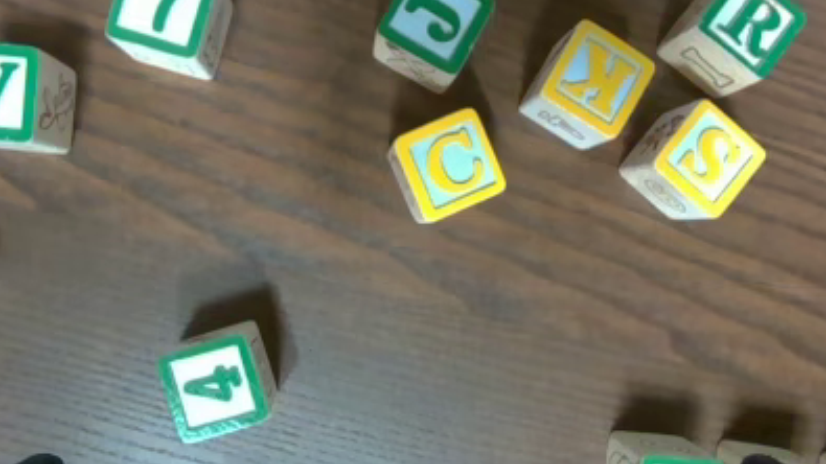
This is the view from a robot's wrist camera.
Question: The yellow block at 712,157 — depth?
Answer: 0.228 metres

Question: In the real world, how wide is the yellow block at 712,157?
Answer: 0.030 metres

